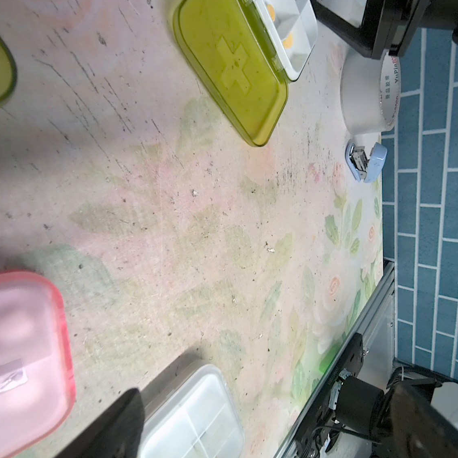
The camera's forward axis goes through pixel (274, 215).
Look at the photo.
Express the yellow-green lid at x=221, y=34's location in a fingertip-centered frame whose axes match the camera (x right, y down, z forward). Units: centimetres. (-3.2, -17.9, 9.0)
